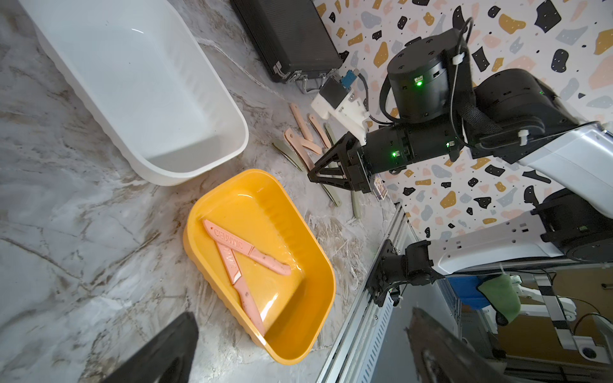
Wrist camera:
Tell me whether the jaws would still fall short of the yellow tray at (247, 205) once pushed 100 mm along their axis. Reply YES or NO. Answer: YES.
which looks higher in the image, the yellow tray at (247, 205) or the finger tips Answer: The yellow tray at (247, 205).
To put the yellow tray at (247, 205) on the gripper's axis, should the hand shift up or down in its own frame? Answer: Down.
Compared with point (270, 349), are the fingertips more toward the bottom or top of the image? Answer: Top.
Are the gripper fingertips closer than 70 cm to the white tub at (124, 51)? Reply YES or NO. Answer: YES.
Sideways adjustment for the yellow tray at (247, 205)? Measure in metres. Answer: Left: 0.092 m.
